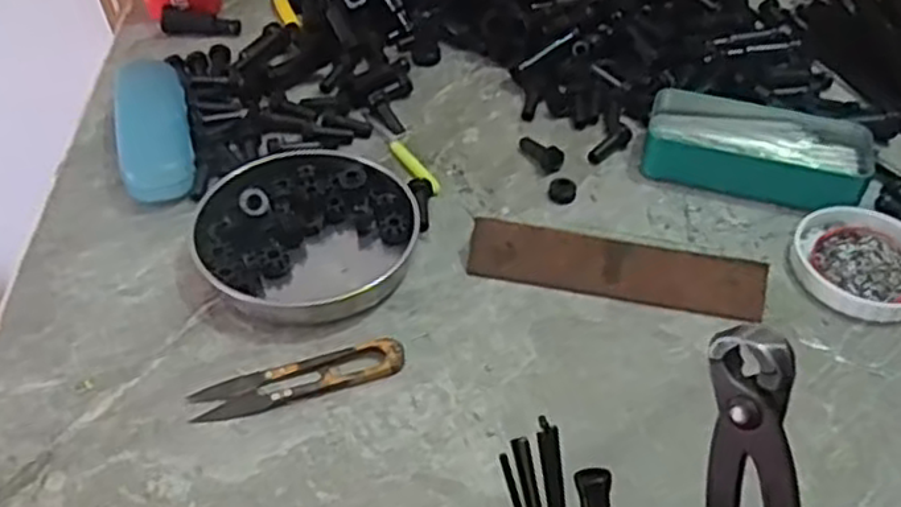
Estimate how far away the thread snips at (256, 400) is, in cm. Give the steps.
Edges: (190, 402), (403, 346)
True size ≈ 12.2 cm
Size in the image = √((403 - 190)² + (402 - 346)²) = 220 px
Focal length ≈ 840 px
Distance = focal length · true size / size in the image = 840 · 12.2 / 220 = 46.6 cm
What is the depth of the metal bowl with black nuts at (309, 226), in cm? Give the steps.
Edges: (192, 227), (428, 227)
True size ≈ 15.1 cm
Size in the image = 428 - 192 = 236 px
Distance = focal length · true size / size in the image = 840 · 15.1 / 236 = 53.7 cm
